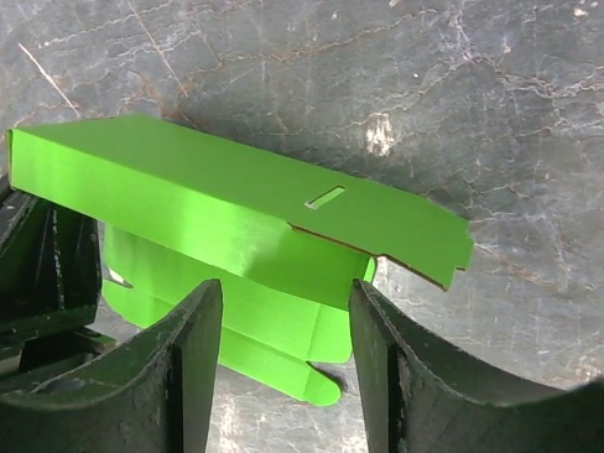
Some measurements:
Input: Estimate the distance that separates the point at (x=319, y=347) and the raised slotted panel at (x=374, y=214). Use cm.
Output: Best guess: 9.7 centimetres.
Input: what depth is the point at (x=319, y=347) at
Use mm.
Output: I'd estimate 246 millimetres.
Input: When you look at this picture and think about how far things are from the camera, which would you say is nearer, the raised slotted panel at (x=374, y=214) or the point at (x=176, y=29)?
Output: The raised slotted panel at (x=374, y=214), by the look of it.
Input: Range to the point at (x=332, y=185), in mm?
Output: Roughly 199 millimetres from the viewpoint.
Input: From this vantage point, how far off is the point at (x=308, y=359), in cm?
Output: 25.0 centimetres or so.
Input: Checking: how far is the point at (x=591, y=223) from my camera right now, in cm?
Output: It's 18.4 centimetres away.
